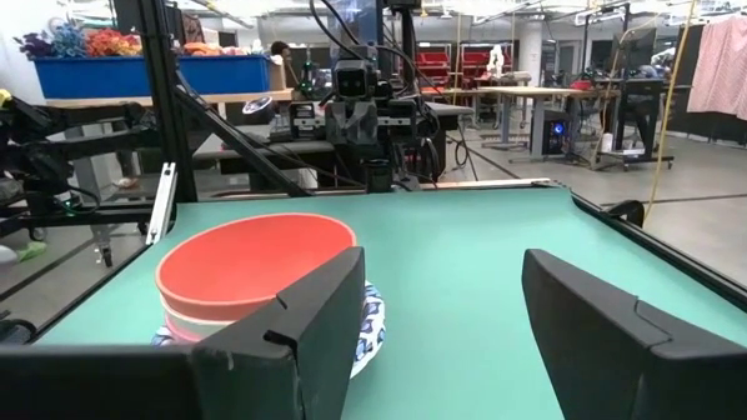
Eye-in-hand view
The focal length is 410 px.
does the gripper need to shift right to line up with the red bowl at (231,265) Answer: no
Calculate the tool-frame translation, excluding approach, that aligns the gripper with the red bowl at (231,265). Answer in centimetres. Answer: left 16.4, down 12.4
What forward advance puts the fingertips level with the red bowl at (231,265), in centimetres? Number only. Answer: 21.5
